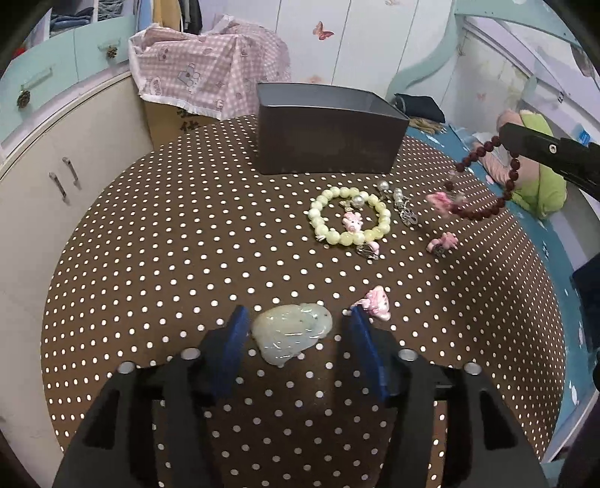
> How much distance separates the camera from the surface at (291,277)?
5.8 inches.
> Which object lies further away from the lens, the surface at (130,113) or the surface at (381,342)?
The surface at (130,113).
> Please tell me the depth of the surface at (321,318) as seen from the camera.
4.9 inches.
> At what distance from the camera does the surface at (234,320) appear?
3.8 inches.
